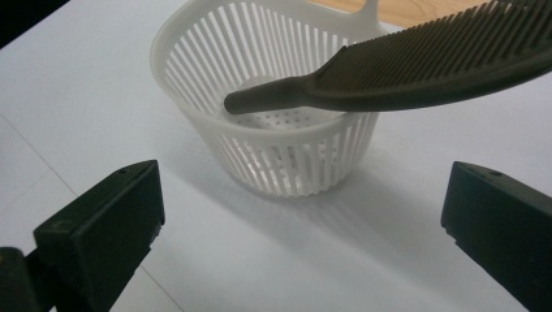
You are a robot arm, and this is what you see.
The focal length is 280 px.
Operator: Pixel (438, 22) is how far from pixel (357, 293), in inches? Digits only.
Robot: 5.8
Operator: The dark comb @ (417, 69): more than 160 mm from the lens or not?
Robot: nope
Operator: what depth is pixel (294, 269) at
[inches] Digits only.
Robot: 7.1
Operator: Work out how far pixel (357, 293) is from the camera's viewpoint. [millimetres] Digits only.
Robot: 167
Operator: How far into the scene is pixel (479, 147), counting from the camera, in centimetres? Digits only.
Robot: 19.7
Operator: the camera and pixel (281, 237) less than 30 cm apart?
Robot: yep
